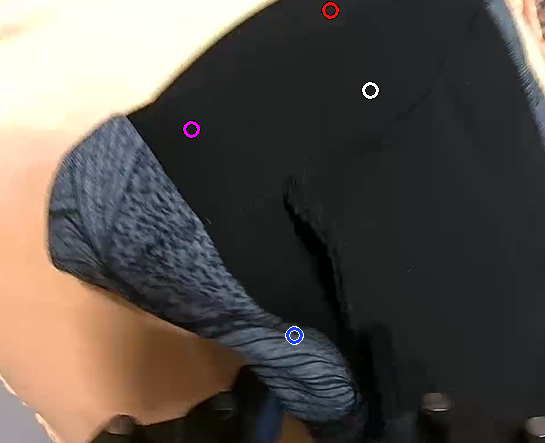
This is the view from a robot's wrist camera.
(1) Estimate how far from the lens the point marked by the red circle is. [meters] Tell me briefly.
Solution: 0.133m or so.
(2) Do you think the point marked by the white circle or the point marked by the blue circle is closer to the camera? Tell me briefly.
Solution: The point marked by the blue circle is closest.
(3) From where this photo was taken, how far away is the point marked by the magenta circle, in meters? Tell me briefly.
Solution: Maybe 0.119m.
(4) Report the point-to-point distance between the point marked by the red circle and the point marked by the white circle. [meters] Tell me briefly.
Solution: It comes to 0.042m.
